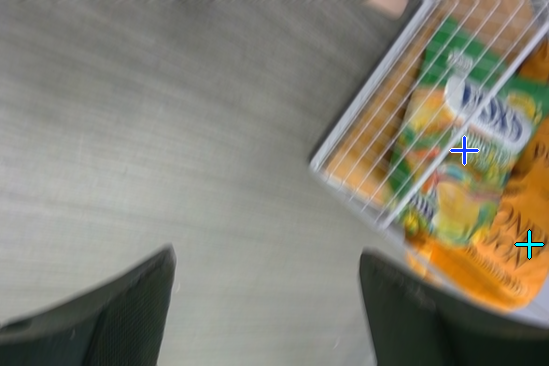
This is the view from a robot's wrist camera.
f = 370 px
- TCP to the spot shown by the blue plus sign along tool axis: 12 cm.
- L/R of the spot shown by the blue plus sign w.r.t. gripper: Right.
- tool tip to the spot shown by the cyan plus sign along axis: 8 cm.
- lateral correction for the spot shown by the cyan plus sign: Right.
